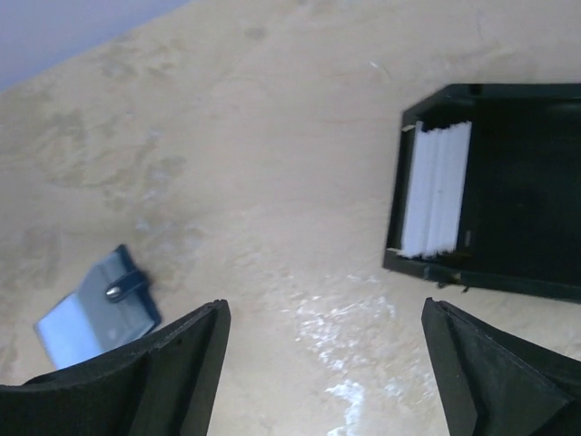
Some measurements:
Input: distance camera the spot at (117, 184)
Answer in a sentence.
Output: The spot at (117, 184) lies at roughly 47.6 centimeters from the camera.
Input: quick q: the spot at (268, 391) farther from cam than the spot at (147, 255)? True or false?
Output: false
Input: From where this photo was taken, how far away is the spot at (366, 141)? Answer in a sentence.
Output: The spot at (366, 141) lies at roughly 33.7 centimeters from the camera.
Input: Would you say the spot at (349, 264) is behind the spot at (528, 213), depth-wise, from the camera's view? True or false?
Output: true
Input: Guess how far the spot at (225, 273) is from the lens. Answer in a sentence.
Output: The spot at (225, 273) sits 39.2 centimeters from the camera.
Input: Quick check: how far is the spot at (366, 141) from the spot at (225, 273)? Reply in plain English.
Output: Straight-line distance, the spot at (366, 141) to the spot at (225, 273): 18.4 centimeters.
